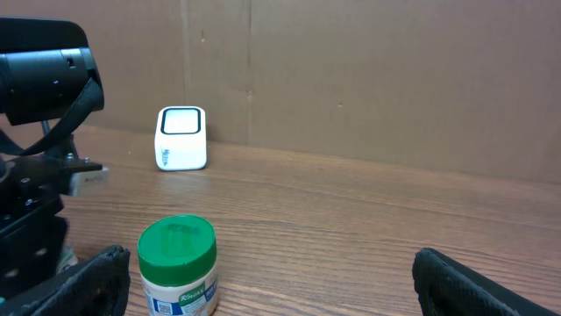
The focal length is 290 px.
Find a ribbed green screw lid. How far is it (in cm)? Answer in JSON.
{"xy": [178, 240], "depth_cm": 24.7}
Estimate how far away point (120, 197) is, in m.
0.441
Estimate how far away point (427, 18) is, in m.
0.498
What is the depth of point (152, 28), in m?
0.596
